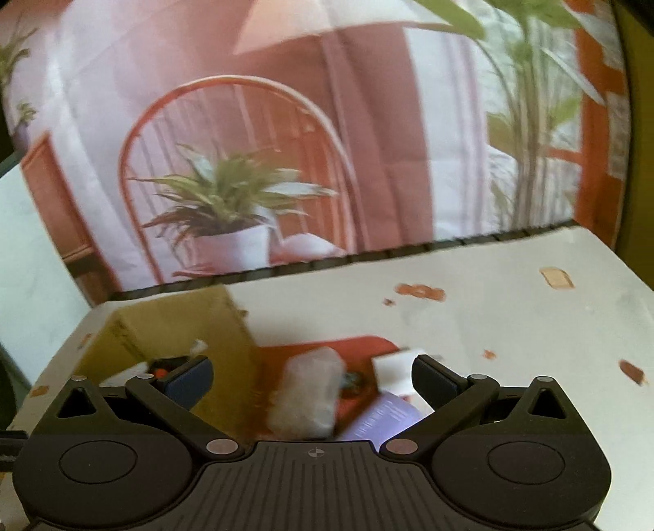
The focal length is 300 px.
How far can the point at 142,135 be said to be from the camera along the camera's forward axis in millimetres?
401

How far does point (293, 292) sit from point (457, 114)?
343 mm

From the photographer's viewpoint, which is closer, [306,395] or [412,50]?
[306,395]

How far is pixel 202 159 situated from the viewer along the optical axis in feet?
1.394

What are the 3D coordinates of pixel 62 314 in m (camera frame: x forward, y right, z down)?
(0.954, -1.043, 0.121)

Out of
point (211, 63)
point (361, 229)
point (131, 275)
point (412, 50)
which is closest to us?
point (412, 50)

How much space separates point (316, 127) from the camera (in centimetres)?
37.6

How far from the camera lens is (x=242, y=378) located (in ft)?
0.893

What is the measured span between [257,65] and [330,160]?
174mm

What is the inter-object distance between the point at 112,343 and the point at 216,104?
1.131 ft

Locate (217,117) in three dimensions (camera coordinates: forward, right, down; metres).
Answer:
(0.380, -0.137, -0.243)

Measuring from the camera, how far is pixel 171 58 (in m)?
0.321

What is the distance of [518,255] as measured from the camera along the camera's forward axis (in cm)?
36.3

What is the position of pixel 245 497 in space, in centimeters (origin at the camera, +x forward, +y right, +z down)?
(4.2, -1.1, 3.6)

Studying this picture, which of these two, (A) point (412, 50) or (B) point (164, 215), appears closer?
(A) point (412, 50)

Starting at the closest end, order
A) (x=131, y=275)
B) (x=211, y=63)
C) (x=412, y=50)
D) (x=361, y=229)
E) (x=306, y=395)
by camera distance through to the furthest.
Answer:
(x=306, y=395)
(x=412, y=50)
(x=211, y=63)
(x=361, y=229)
(x=131, y=275)

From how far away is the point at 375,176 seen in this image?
412 mm

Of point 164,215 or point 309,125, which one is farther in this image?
point 164,215

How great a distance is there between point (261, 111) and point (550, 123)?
16.98 inches

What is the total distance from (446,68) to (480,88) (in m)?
0.054

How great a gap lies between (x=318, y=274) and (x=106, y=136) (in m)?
0.450

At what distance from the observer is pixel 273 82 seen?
342 millimetres

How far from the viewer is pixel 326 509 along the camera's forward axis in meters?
0.040
